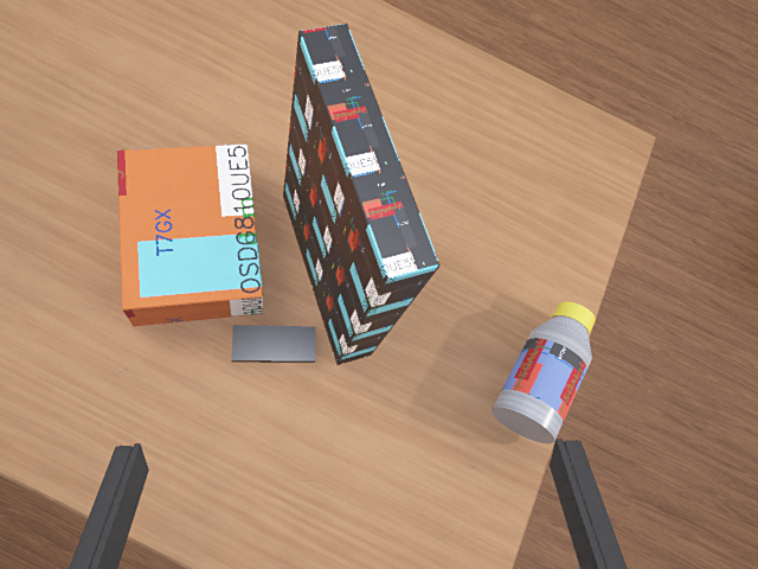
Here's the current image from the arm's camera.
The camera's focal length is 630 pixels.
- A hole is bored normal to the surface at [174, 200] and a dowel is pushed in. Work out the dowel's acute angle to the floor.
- about 90°
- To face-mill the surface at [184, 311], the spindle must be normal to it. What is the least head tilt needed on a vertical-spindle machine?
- about 90°
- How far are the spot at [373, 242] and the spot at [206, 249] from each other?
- about 184 millimeters
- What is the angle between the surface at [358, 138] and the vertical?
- about 90°
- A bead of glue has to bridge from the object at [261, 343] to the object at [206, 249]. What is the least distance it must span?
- about 8 millimeters
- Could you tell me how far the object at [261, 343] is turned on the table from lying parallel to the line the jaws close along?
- about 1°
